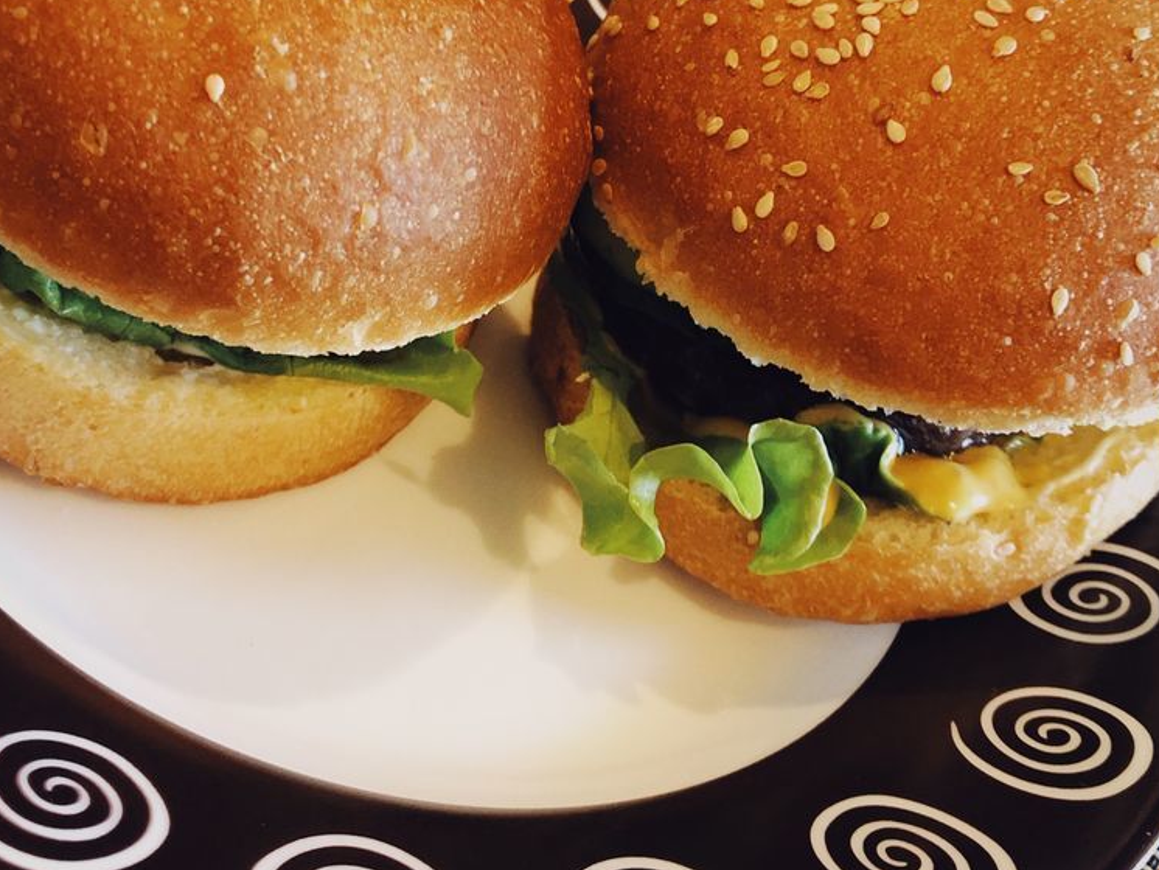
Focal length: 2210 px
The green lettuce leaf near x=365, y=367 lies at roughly 15.3 inches from the camera.
